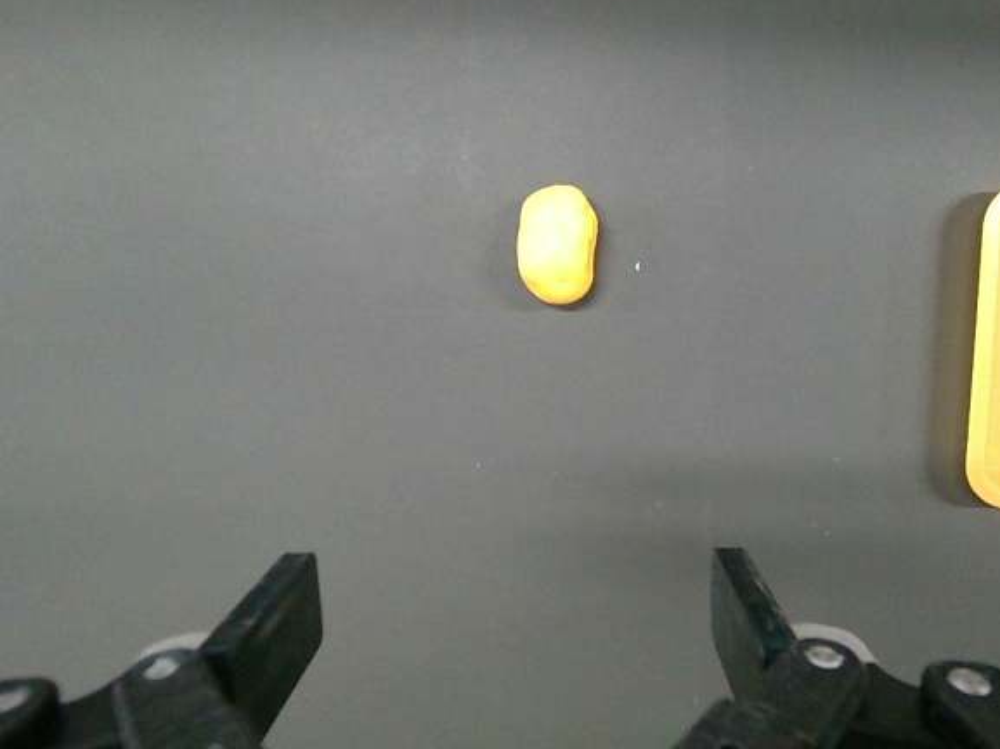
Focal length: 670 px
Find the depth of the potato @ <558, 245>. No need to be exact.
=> 51 centimeters
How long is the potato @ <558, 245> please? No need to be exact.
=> 9 centimeters
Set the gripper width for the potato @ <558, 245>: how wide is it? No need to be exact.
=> 6 centimeters
